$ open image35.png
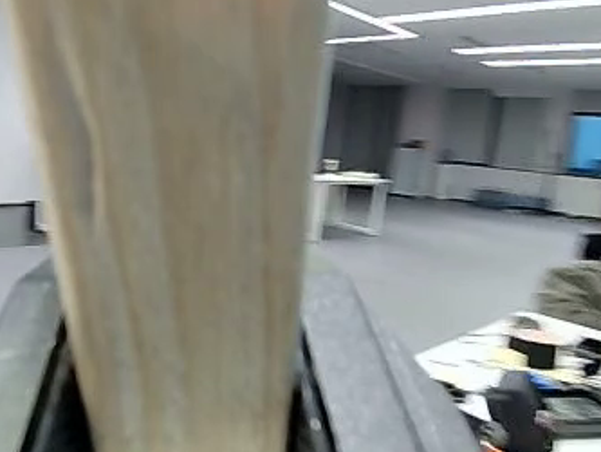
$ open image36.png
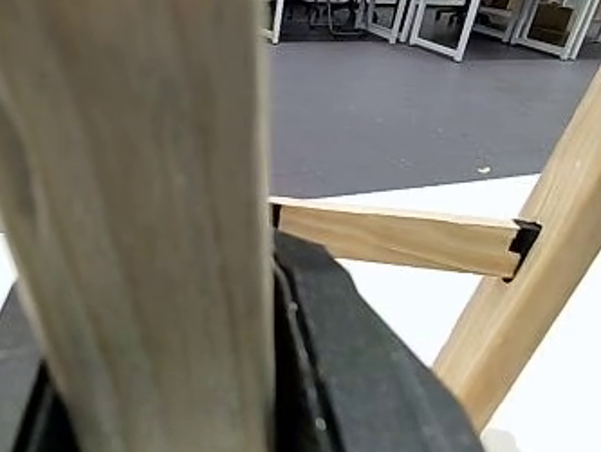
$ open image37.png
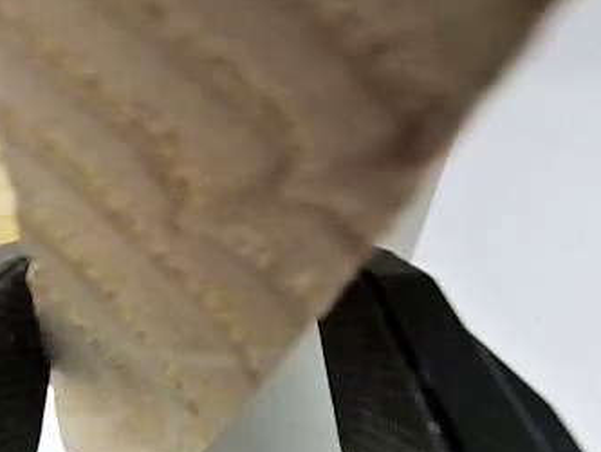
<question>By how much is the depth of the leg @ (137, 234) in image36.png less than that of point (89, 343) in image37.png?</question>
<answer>2.0cm.</answer>
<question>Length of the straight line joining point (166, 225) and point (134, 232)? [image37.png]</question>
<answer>Roughly 0.5cm.</answer>
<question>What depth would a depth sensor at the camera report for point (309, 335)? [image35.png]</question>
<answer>Roughly 6.4cm.</answer>
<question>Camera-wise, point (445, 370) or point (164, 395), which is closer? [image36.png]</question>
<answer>Point (164, 395).</answer>
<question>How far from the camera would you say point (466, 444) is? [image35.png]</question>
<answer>Roughly 5.8cm.</answer>
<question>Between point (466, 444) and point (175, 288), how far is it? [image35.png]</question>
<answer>Roughly 3.4cm.</answer>
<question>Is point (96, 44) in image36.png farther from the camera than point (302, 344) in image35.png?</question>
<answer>No.</answer>
